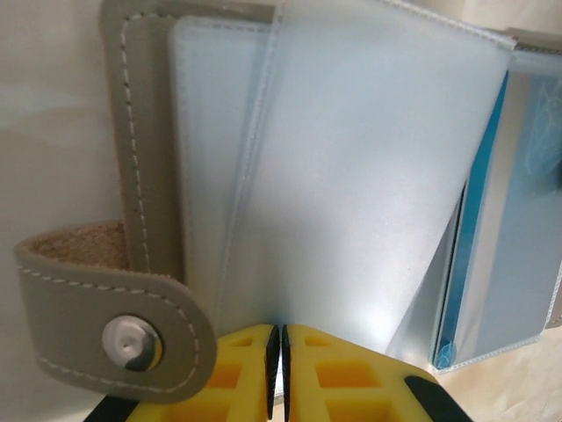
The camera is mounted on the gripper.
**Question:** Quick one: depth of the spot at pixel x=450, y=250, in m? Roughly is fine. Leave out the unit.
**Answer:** 0.10

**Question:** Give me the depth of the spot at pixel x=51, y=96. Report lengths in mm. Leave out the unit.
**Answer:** 62

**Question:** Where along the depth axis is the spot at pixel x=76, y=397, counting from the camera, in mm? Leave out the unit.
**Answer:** 82

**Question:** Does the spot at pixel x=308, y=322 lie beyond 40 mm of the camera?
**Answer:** yes

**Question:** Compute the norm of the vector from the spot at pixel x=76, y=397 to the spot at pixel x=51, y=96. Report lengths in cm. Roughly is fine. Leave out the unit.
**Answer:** 7

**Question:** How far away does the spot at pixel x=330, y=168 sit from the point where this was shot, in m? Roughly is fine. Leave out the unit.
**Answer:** 0.07

